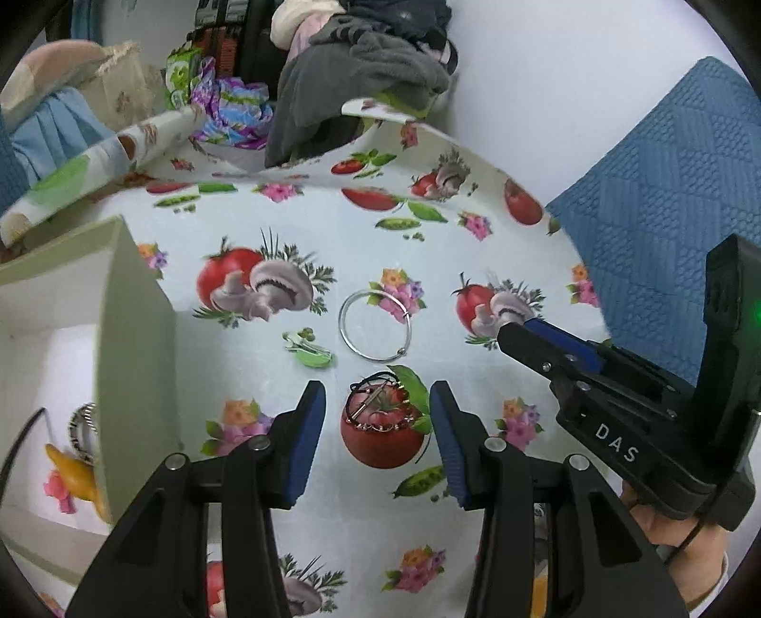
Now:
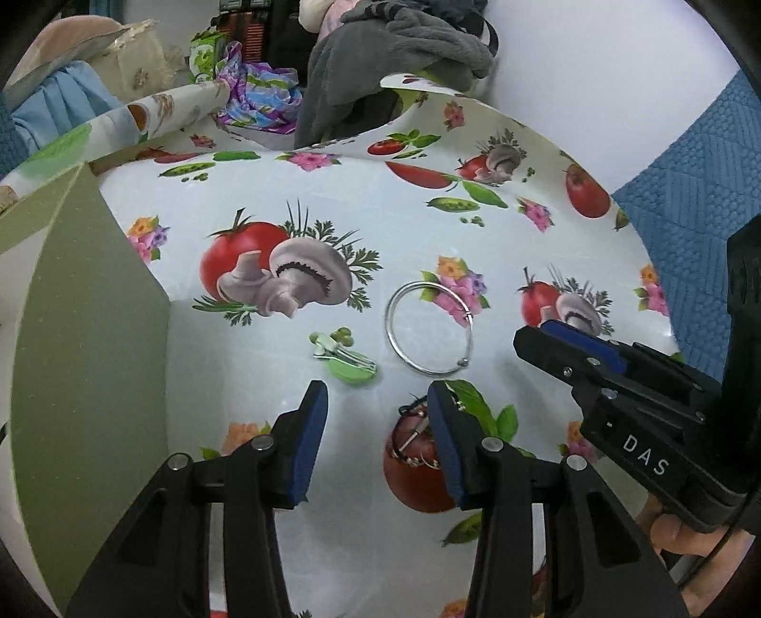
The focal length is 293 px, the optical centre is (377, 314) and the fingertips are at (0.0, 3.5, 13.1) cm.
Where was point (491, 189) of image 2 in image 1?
[435, 206]
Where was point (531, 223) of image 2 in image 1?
[469, 233]
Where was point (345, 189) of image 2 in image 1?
[307, 217]
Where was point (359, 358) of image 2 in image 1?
[319, 349]
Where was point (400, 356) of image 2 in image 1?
[350, 348]
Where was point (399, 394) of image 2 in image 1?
[350, 375]
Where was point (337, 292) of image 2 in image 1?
[302, 301]
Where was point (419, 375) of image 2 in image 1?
[366, 361]
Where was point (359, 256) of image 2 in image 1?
[319, 272]
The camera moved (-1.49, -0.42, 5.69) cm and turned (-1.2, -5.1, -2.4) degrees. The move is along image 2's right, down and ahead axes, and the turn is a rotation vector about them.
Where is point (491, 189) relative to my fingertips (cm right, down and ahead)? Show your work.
Same point in image 1: (435, 206)
Lens distortion: too large to triangulate
Depth by eye ≈ 27.4 cm
Right of the camera ≈ 12.1 cm
Down from the camera ≈ -13.2 cm
Offset = (right, down, depth) − fingertips = (12.1, -13.2, 27.4) − (0.0, 3.5, 13.1) = (12.1, -16.7, 14.3) cm
Is that point where the fingertips would close? no
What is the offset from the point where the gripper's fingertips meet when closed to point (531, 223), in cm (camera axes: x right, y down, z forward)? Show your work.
Same point in image 1: (469, 233)
Lens distortion: too large to triangulate
Depth by eye ≈ 26.8 cm
Right of the camera ≈ 16.2 cm
Down from the camera ≈ -9.6 cm
Offset = (right, down, depth) − fingertips = (16.2, -9.6, 26.8) − (0.0, 3.5, 13.1) = (16.2, -13.1, 13.7) cm
Is that point where the fingertips would close? no
